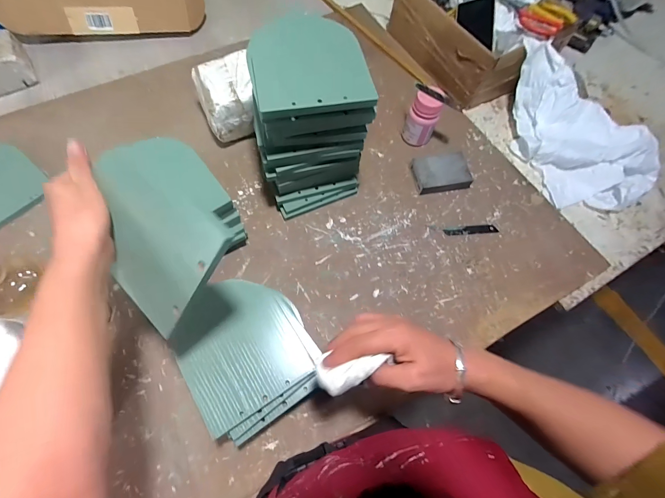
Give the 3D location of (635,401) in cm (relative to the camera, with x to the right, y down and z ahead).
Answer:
(118.5, 60.0, 129.6)

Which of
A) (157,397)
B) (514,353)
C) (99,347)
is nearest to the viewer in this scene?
(99,347)

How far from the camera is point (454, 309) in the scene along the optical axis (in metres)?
0.526

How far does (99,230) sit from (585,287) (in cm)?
71.6

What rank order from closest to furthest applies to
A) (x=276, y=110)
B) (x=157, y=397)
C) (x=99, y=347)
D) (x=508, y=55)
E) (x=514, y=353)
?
(x=99, y=347), (x=276, y=110), (x=157, y=397), (x=508, y=55), (x=514, y=353)

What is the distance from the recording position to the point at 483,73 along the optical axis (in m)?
0.674

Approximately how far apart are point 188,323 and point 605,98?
110.5 centimetres

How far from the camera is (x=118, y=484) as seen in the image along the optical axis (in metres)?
0.396

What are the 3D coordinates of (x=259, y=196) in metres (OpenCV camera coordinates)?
(-0.138, -0.099, 0.591)

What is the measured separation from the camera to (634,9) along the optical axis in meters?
0.981

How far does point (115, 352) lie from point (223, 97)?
45.1 centimetres

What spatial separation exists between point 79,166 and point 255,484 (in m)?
0.438

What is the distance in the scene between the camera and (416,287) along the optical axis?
0.541 m

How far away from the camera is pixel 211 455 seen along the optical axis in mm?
418

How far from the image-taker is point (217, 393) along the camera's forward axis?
383 mm

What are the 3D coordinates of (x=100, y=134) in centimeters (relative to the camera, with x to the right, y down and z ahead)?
(-48.0, -23.6, 63.3)

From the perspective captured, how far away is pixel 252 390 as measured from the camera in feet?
1.273

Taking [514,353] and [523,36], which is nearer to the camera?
[523,36]

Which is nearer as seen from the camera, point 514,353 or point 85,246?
point 85,246

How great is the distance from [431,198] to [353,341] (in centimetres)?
39.7

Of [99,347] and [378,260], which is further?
[378,260]

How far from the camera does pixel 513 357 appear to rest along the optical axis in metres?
1.435

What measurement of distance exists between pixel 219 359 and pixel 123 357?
18.1cm
